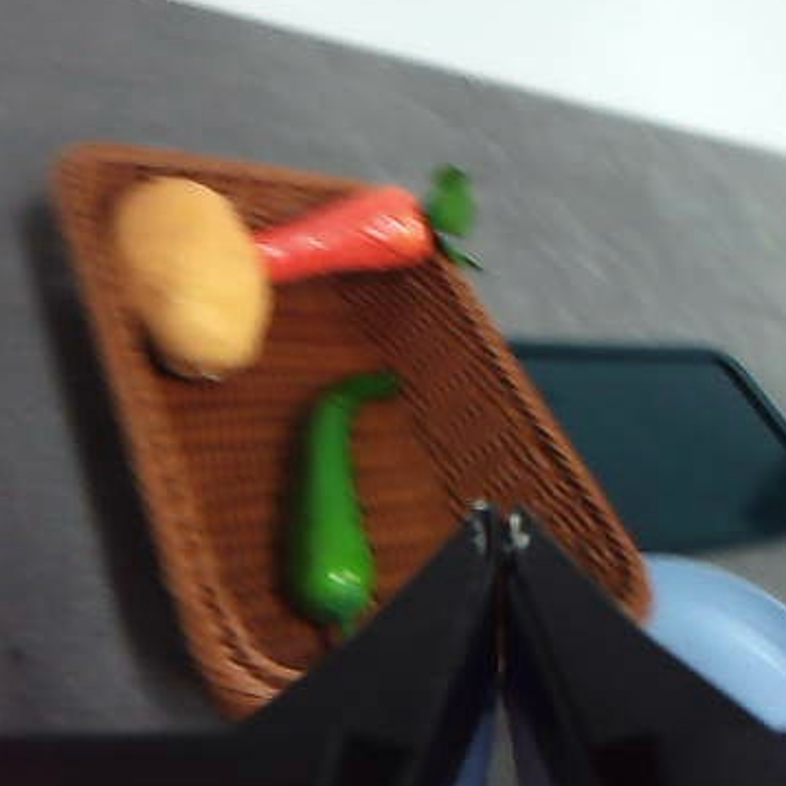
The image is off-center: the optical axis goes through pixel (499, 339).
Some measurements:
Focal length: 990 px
I'm trying to figure out where the pepper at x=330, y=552 is compared to the tips of the gripper fingers. Can you give me x, y, z in mm? The axes follow the camera: x right, y down, z forward. -> -62, 52, 236
Using camera axes x right, y down, z forward, what displacement in mm would take the gripper's fingertips to the potato? -> -125, -58, 274
Describe the red-orange carrot's position with the gripper's fingertips as the reference point: three values x, y, z in mm, camera axes x right, y down, z forward. -> -63, -82, 366
